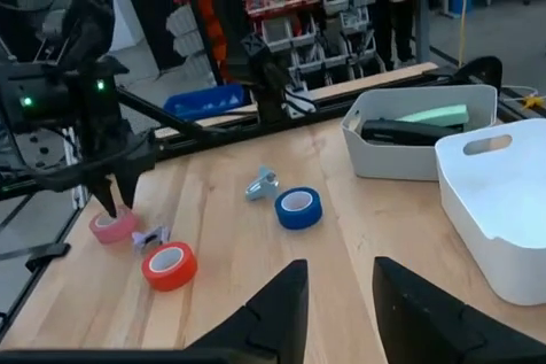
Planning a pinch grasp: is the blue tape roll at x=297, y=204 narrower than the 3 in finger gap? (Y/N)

Y

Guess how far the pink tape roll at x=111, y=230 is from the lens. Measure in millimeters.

Maybe 538 mm.

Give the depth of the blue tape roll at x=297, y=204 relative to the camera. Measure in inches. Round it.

About 20 in.

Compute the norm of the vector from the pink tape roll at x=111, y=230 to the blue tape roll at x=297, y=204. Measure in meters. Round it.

Just about 0.27 m.

